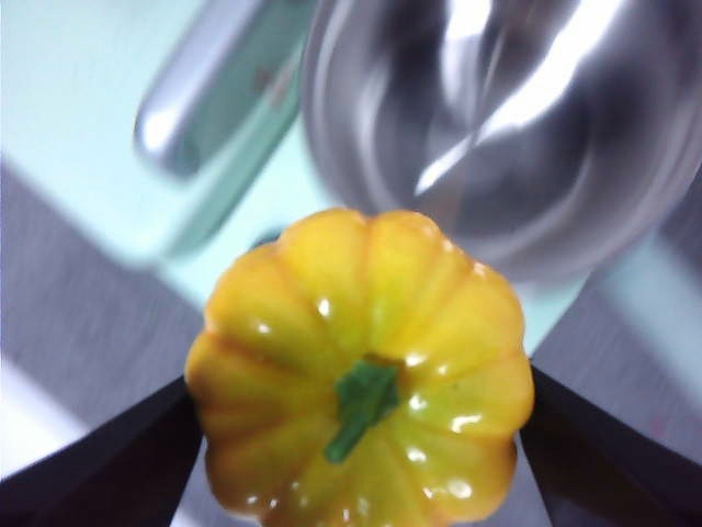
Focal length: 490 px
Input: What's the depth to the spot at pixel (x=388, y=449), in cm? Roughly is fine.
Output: 10 centimeters, roughly.
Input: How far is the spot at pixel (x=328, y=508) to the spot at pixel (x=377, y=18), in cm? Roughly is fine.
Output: ~20 centimeters
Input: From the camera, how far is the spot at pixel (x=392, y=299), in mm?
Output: It's 103 millimeters away.
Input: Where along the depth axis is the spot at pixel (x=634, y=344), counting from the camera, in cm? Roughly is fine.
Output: That's 32 centimeters.
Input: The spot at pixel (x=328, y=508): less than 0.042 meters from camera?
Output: nope
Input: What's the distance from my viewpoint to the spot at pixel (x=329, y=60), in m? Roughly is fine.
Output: Somewhere near 0.21 meters.
